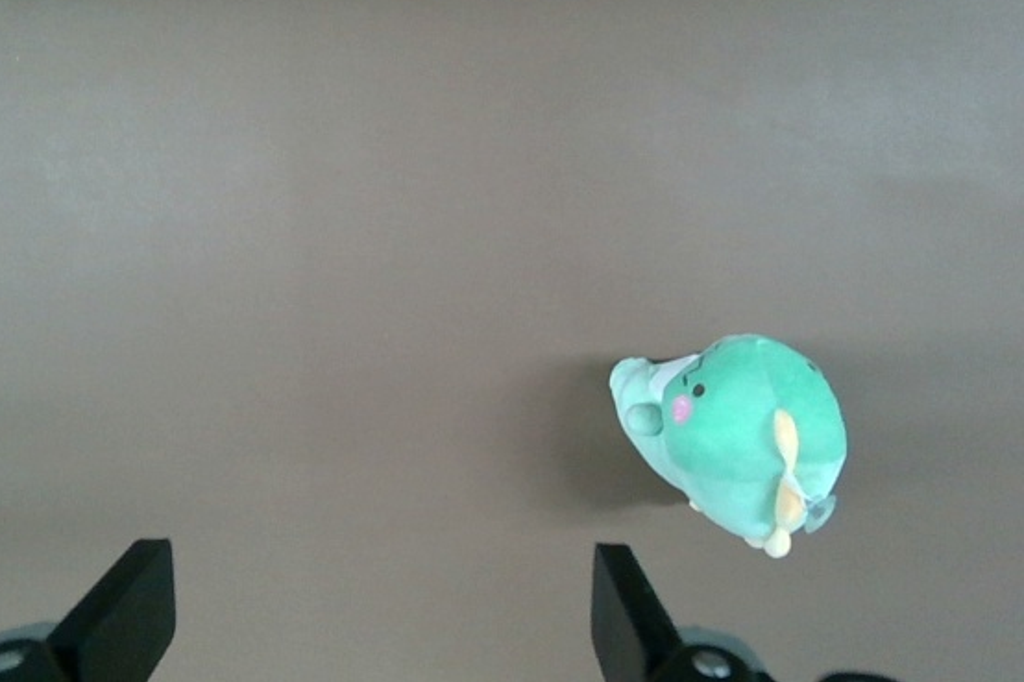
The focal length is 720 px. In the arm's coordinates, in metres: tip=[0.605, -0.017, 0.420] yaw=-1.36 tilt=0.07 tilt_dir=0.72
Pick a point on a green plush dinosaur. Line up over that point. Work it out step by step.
Green plush dinosaur: pixel (736, 438)
Going straight down, the gripper lands at: (436, 343)
Gap right in the image ~ 0.177 m
Gap up in the image ~ -0.036 m
Image right, in the arm's axes = (cos(yaw), sin(yaw)) = (cos(-1.36), sin(-1.36)) = (0.209, -0.978)
Image up, in the arm's axes = (-sin(yaw), cos(yaw)) = (0.978, 0.209)
Move = gap right * image right + gap up * image up = 0.177 * (0.209, -0.978) + (-0.036) * (0.978, 0.209) = (0.002, -0.181) m
Goal = tip + move = (0.605, -0.017) + (0.002, -0.181) = (0.607, -0.198) m
Length of the move = sqrt(0.002**2 + (-0.181)**2) = 0.181 m
Already lined up (within 0.02 m)? 0.181 >= 0.02, so no
